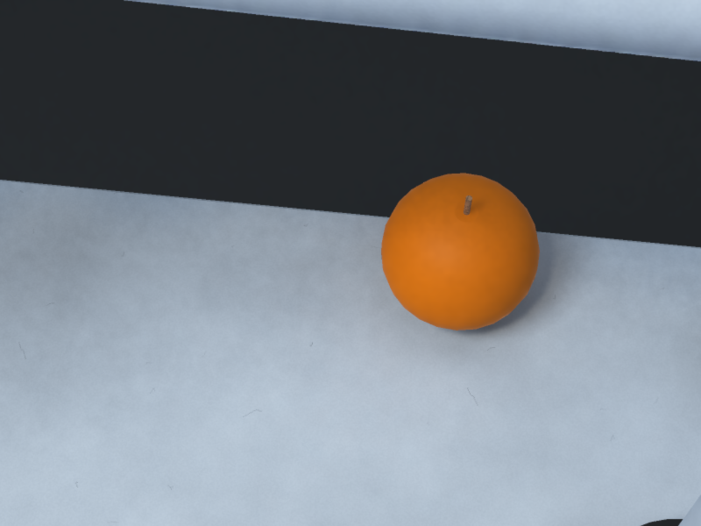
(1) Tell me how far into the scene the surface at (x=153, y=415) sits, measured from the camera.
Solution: It's 1.7 feet away.
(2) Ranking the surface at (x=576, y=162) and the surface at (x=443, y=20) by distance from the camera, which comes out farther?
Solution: the surface at (x=576, y=162)
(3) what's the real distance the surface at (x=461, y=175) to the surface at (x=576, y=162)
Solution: The distance is about 3.5 feet.
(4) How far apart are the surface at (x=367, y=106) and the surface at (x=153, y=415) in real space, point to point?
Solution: Estimated: 3.7 feet.
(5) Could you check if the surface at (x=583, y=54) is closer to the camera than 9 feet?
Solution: yes
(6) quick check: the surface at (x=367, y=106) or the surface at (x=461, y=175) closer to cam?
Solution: The closer one is the surface at (x=461, y=175).
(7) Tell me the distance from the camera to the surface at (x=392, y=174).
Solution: The surface at (x=392, y=174) sits about 5.1 feet away.
